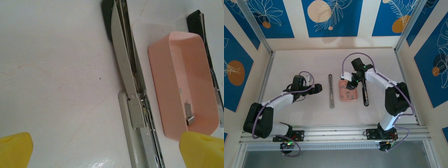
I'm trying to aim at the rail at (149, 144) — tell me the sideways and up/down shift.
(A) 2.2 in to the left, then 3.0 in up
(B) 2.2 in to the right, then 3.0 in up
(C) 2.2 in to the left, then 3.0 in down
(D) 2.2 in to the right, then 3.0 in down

D

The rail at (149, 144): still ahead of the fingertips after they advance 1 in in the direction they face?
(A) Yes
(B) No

A

